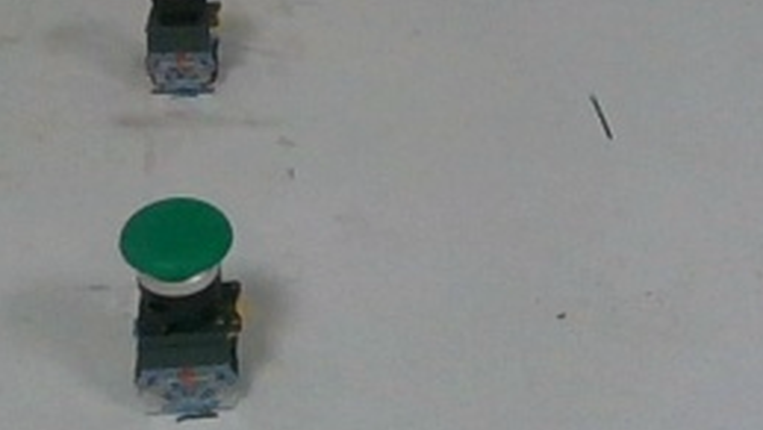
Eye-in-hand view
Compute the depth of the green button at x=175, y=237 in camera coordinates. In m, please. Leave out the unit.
0.399
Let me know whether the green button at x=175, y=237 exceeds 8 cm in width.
No
